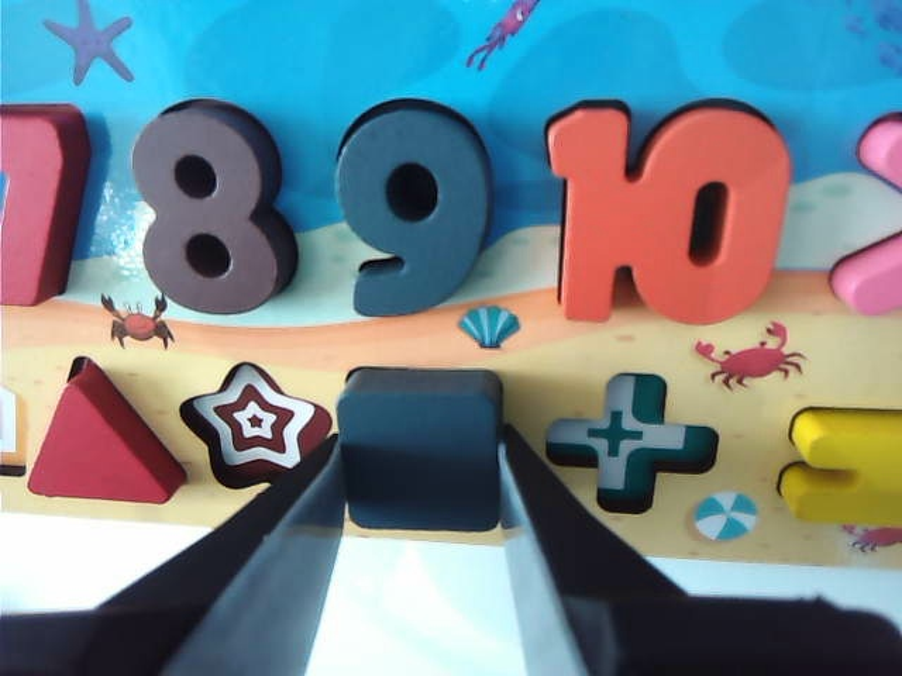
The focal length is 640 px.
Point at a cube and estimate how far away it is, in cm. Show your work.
Location: (422, 448)
Edge pixels: (420, 368), (420, 530)
Span in pixels = 530 - 368 = 162 px
Real span ~ 3.2 cm
Depth = focal length * real span / span in pixels = 640 * 3.2 / 162 = 12.6 cm
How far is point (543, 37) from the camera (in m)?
0.11
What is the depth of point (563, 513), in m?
0.09
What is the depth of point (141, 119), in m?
0.12
